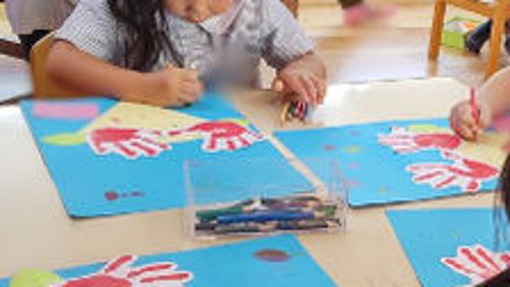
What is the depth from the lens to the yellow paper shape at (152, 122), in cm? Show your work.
Opposite edges: (97, 118), (201, 122)
Real span across the view ≈ 14.3 cm
Span in the image = √((201 - 97)² + (122 - 118)²) = 104 px
Focal length ≈ 930 px
Depth = focal length · real span / span in the image = 930 · 14.3 / 104 = 127.9 cm
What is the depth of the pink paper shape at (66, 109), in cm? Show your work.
Opposite edges: (31, 107), (100, 110)
Real span across the view ≈ 9.5 cm
Span in the image = √((100 - 31)² + (110 - 107)²) = 69 px
Depth = focal length · real span / span in the image = 930 · 9.5 / 69 = 128.0 cm
